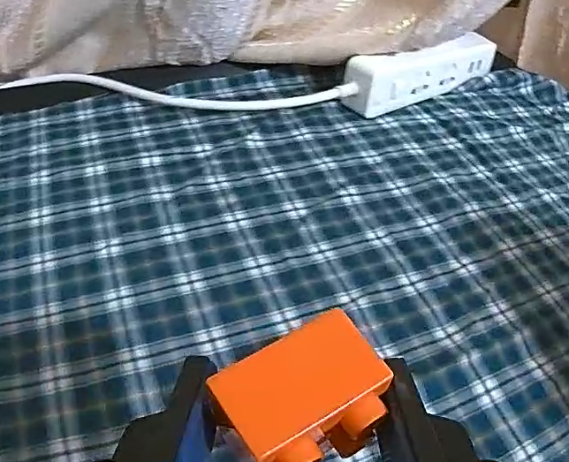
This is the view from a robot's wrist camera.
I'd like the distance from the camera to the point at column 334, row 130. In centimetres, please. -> I'd estimate 41.6 cm.
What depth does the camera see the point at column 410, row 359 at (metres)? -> Maybe 0.257 m.
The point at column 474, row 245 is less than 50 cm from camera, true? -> Yes.
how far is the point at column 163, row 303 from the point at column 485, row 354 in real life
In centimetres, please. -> Roughly 16.7 cm.
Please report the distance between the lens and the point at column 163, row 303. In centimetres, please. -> It's about 27.2 cm away.
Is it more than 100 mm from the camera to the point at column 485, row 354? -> Yes.
